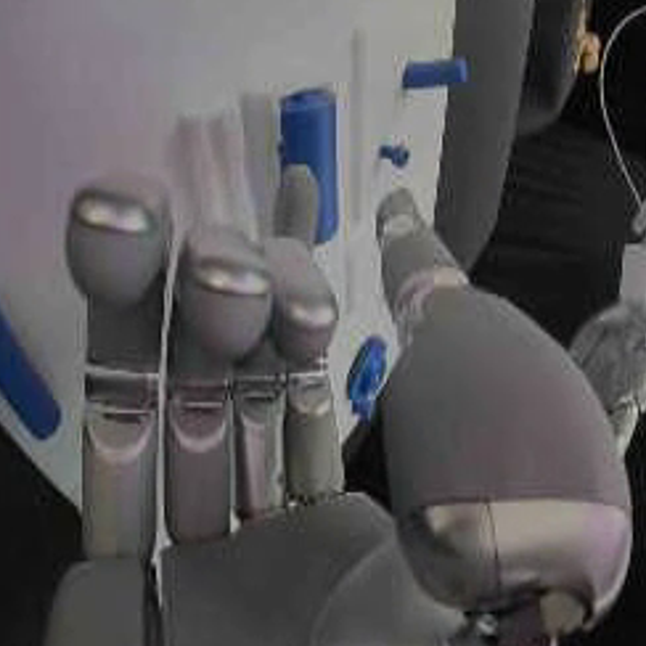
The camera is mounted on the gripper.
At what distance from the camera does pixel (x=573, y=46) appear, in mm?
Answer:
About 1002 mm
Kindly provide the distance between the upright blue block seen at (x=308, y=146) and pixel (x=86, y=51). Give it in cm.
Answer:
About 9.3 cm
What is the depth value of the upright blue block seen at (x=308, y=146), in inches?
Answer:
About 5.7 in
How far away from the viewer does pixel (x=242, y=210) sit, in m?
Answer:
About 0.161 m
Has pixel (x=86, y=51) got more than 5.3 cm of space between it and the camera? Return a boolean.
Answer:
True
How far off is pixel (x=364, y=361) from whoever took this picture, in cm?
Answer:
About 33.5 cm
